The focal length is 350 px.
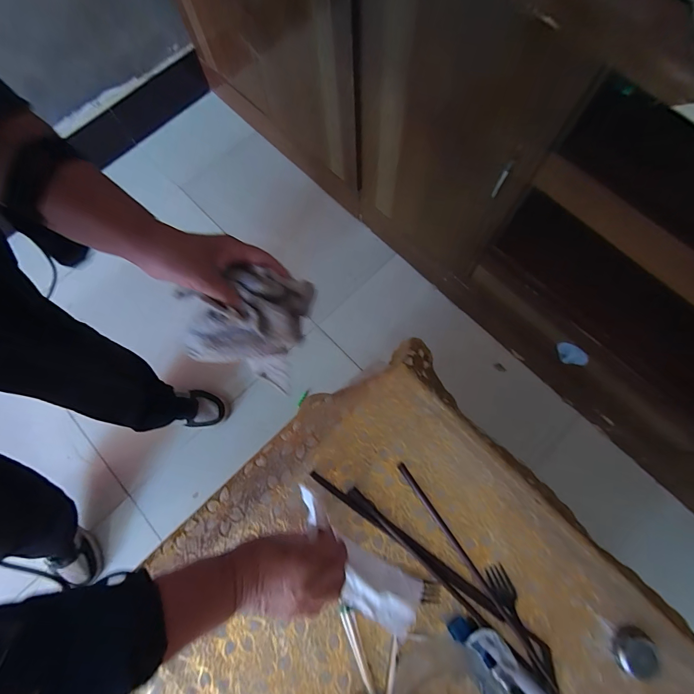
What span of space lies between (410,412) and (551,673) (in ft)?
0.926

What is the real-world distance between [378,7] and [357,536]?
0.683m

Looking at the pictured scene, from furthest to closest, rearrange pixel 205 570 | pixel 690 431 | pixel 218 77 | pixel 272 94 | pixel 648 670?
pixel 218 77
pixel 272 94
pixel 690 431
pixel 648 670
pixel 205 570

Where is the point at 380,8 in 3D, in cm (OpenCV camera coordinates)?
(4.6, -46.3, 48.5)

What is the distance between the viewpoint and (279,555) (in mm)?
312

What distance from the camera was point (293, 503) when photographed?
400 millimetres

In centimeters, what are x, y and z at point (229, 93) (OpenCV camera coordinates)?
(-32.4, -70.2, 97.9)

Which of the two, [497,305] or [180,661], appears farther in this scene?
[497,305]

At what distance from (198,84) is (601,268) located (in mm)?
1124

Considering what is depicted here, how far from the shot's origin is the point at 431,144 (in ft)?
2.067

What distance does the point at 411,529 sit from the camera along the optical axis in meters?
0.391

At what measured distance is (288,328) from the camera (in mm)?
331

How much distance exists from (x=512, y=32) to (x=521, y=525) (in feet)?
1.708

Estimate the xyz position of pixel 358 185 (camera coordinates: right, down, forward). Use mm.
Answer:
(29, -393, 863)

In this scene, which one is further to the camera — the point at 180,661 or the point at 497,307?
the point at 497,307

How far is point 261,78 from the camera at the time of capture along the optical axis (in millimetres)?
809

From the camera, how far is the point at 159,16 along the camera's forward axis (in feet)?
2.794

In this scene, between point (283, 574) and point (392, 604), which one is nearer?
point (283, 574)

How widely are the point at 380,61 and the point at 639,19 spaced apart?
0.379 m

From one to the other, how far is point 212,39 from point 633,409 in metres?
1.217

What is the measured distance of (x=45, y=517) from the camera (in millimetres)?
639

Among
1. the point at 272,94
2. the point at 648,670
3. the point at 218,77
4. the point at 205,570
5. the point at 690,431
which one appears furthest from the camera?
the point at 218,77

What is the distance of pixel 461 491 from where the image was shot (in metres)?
0.402
